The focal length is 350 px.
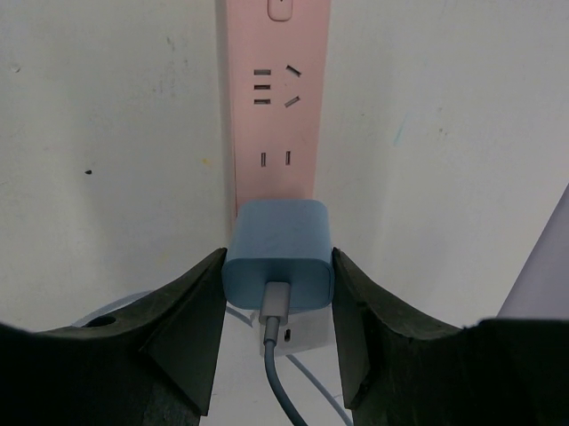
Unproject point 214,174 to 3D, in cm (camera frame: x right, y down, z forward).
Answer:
(-4.3, -2.1, 19.6)

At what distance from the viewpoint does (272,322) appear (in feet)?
0.389

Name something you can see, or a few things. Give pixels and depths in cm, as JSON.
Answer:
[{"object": "plug", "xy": [277, 240], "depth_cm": 13.3}, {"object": "pink power strip", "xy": [276, 124], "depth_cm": 16.4}]

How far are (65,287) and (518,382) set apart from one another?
9.33 inches

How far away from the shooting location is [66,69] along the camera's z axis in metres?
0.152

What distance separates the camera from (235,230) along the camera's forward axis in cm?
14.3

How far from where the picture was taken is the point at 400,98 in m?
0.204

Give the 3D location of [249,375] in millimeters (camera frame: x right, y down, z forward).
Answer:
(-36, 141, 297)

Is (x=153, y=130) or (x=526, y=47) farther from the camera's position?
(x=526, y=47)

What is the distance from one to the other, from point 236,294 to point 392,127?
0.465ft

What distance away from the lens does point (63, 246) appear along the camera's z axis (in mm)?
193

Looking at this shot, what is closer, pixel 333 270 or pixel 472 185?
pixel 333 270

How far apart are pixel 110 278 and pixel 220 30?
15.6 centimetres

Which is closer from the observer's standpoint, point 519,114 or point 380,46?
point 380,46

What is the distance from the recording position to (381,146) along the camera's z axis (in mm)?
218

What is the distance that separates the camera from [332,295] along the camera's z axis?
0.421 ft

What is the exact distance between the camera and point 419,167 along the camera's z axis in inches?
9.22

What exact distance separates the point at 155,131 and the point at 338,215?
125 millimetres
